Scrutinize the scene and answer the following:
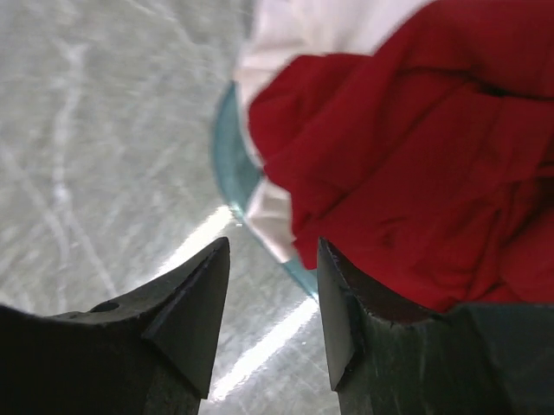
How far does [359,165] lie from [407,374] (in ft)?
0.419

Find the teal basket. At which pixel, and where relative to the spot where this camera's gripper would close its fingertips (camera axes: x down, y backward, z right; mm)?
(225, 164), offset (-48, -97, -37)

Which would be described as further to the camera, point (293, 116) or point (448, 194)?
point (293, 116)

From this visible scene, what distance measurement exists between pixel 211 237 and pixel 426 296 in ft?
0.679

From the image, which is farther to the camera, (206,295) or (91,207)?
(91,207)

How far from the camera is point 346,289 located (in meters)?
0.091

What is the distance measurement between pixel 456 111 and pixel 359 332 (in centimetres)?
13.5

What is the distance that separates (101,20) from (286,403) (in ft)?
1.396

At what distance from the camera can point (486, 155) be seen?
16.0 centimetres

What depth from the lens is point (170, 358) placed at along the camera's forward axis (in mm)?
77

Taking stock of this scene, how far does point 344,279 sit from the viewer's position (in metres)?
0.098

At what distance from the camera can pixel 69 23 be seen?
32.9 cm

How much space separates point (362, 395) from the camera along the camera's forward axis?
7.0cm

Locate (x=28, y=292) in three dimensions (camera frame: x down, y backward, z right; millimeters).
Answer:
(95, -366, -277)

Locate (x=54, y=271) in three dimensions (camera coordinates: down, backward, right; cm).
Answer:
(7.0, -36.0, -24.5)

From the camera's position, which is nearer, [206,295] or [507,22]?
[206,295]

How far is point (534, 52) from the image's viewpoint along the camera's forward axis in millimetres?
141

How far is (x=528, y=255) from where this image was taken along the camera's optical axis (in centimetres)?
17.6
